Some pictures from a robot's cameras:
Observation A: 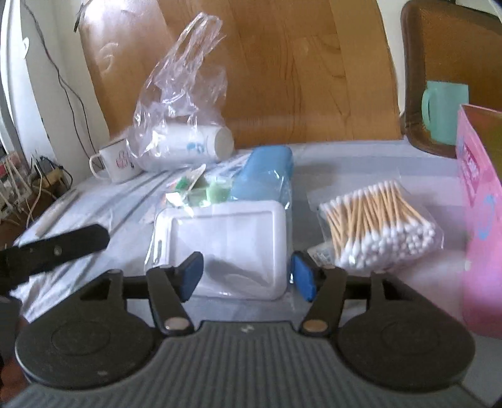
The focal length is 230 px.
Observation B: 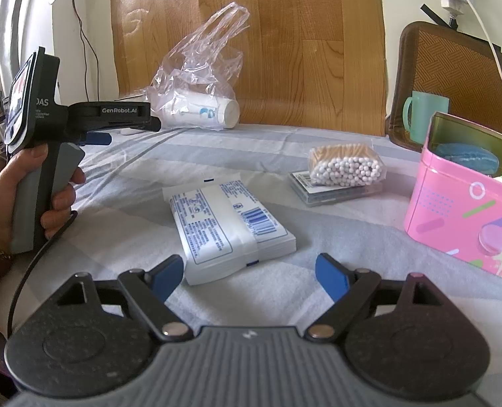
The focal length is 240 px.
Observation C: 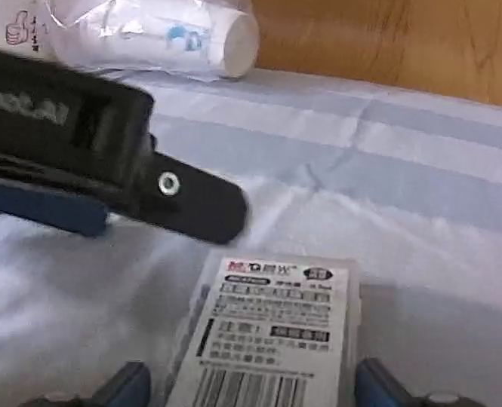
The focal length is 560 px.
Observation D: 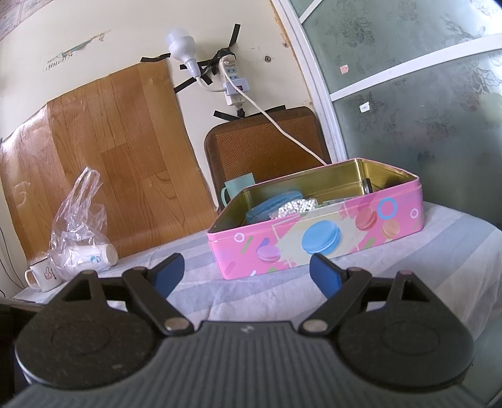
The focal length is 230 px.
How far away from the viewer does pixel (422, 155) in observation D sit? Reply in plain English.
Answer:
The distance between the lens and pixel (422, 155) in observation D is 0.390m.
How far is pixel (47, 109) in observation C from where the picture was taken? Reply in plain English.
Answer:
Pixel (47, 109) in observation C appears at a camera distance of 0.092m.
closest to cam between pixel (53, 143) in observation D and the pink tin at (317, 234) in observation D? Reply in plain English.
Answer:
In the depth comparison of pixel (53, 143) in observation D and the pink tin at (317, 234) in observation D, the closer one is the pink tin at (317, 234) in observation D.
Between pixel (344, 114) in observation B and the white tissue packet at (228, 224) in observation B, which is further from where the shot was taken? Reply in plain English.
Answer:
As for the white tissue packet at (228, 224) in observation B and pixel (344, 114) in observation B, the farther away is pixel (344, 114) in observation B.
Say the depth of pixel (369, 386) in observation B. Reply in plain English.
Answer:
The depth at pixel (369, 386) in observation B is 0.036m.
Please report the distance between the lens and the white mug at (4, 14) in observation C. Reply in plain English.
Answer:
The depth at the white mug at (4, 14) in observation C is 0.499m.
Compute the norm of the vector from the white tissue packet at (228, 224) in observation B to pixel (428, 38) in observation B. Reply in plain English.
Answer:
The distance separating the white tissue packet at (228, 224) in observation B and pixel (428, 38) in observation B is roughly 0.533m.
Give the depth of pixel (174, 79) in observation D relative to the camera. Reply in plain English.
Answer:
Pixel (174, 79) in observation D sits 0.632m from the camera.
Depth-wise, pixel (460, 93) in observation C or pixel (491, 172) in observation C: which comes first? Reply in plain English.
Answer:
When pixel (460, 93) in observation C and pixel (491, 172) in observation C are compared by distance to the camera, the closer is pixel (491, 172) in observation C.
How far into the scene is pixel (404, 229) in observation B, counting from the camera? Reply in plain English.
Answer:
From where the picture was taken, pixel (404, 229) in observation B is about 0.184m away.
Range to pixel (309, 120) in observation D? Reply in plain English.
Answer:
From the lens, pixel (309, 120) in observation D is about 0.712m away.
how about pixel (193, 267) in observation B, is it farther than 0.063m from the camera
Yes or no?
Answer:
Yes.
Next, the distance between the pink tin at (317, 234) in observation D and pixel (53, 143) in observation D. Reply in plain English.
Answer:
The estimated distance from pixel (53, 143) in observation D to the pink tin at (317, 234) in observation D is 0.792m.
